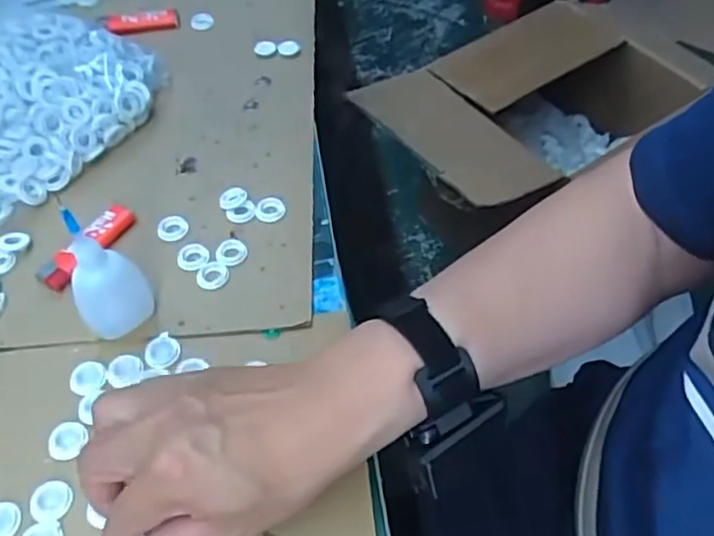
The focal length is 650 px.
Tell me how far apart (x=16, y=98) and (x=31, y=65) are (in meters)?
0.033

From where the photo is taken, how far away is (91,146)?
55.4cm

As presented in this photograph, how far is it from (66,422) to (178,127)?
0.274m

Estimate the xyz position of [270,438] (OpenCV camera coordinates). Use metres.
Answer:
(-0.043, 0.084, 0.327)

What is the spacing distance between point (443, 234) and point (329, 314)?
3.248 feet

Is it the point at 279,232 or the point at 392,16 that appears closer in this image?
the point at 279,232

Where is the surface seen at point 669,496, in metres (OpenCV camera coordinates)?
(0.158, 0.115, 0.326)

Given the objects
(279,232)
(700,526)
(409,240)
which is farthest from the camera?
(409,240)

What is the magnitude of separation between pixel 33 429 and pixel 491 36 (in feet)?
3.313

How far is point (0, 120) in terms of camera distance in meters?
0.544

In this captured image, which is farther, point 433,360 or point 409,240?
point 409,240

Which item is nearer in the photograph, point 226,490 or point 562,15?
point 226,490

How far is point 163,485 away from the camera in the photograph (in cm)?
31.2

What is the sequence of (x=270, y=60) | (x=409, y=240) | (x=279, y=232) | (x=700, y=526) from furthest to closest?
(x=409, y=240), (x=270, y=60), (x=279, y=232), (x=700, y=526)

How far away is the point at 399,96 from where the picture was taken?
3.330ft

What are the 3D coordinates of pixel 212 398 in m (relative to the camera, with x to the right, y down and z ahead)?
(-0.074, 0.066, 0.338)

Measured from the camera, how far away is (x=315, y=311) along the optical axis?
465 mm

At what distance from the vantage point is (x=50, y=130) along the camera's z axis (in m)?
0.546

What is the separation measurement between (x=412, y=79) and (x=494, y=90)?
13.7 centimetres

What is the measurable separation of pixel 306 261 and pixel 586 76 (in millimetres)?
993

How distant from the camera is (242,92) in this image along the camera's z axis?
0.615m

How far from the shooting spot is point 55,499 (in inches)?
15.46

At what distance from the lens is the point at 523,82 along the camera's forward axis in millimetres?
1079
